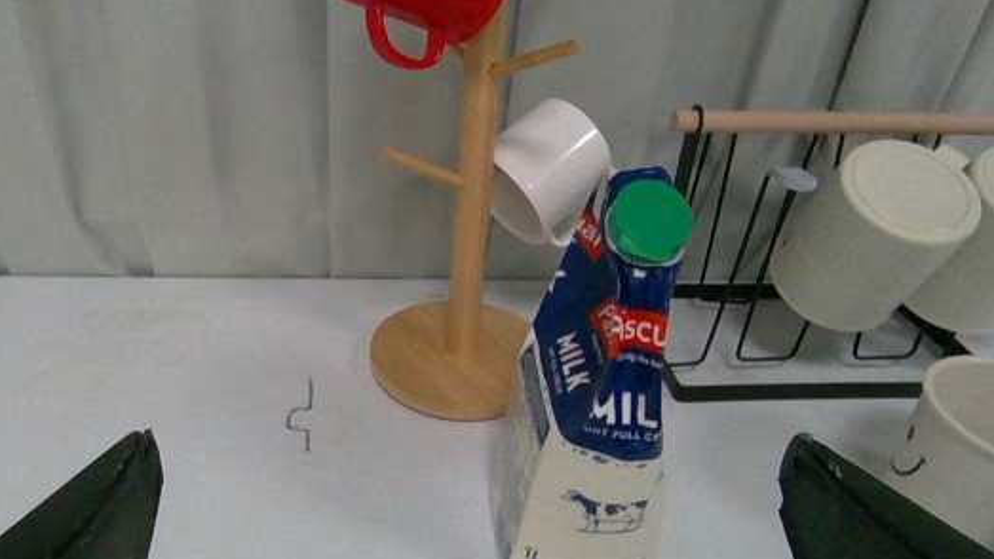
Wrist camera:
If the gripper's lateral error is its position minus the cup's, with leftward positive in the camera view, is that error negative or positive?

Positive

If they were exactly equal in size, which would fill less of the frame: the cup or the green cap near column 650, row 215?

The cup

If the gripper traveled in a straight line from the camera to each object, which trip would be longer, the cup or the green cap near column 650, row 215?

The cup

